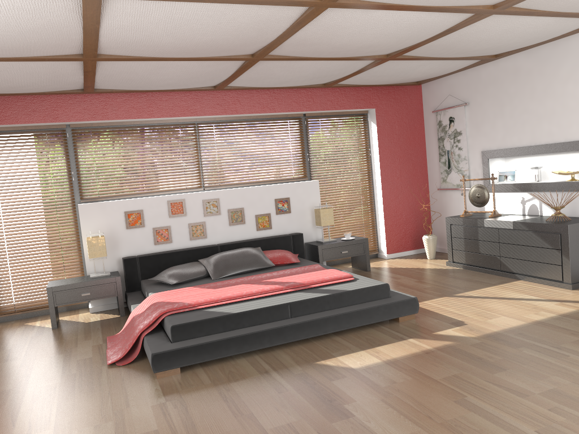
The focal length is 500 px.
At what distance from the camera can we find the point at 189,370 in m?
3.52

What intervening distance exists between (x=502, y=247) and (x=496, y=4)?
8.75 feet

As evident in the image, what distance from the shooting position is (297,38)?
3.94 m

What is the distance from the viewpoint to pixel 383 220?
705 centimetres

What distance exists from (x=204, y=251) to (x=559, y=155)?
4.11 metres

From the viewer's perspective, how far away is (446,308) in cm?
444

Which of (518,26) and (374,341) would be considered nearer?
(374,341)

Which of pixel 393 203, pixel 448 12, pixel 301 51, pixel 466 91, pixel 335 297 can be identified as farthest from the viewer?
pixel 393 203

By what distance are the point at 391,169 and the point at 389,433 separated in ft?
16.4

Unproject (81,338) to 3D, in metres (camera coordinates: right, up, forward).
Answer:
(-1.90, -1.11, 4.58)

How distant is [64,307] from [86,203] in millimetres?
1247

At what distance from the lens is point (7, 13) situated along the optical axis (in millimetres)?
2814

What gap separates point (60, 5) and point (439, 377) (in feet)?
10.2

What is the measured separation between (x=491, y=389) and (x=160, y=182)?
441cm

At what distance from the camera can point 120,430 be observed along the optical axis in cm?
274

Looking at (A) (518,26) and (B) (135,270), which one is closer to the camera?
(A) (518,26)

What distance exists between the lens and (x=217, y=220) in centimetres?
602

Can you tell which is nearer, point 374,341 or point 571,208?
point 374,341

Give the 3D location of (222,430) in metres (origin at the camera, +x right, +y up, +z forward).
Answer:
(-0.35, -1.12, 2.63)

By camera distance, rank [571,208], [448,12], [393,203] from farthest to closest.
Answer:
[393,203] → [571,208] → [448,12]

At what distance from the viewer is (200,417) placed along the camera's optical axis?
2805mm

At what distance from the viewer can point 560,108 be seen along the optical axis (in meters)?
5.17

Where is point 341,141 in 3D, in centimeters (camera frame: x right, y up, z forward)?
(73, 105, 699)
